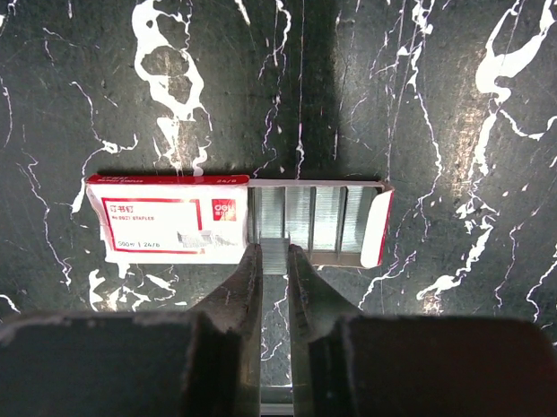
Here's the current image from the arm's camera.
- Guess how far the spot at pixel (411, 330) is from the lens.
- about 33 millimeters
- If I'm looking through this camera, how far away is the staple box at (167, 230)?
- about 153 millimeters
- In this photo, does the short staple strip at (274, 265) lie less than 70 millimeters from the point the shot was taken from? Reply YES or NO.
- NO
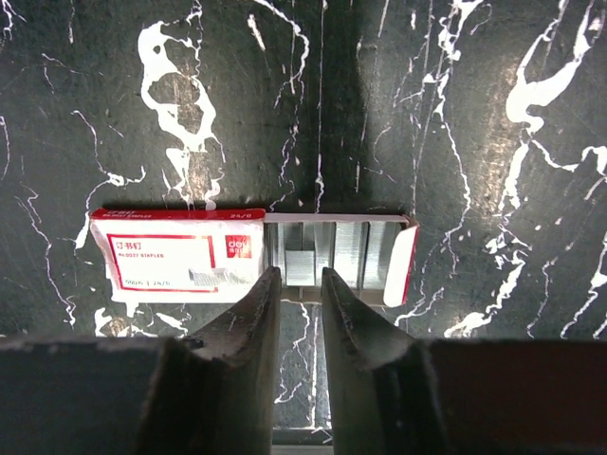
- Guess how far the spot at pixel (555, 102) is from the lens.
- about 132 millimeters
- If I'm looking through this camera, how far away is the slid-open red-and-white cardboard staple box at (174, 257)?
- about 149 millimeters
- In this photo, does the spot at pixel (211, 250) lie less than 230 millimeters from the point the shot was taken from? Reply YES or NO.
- YES
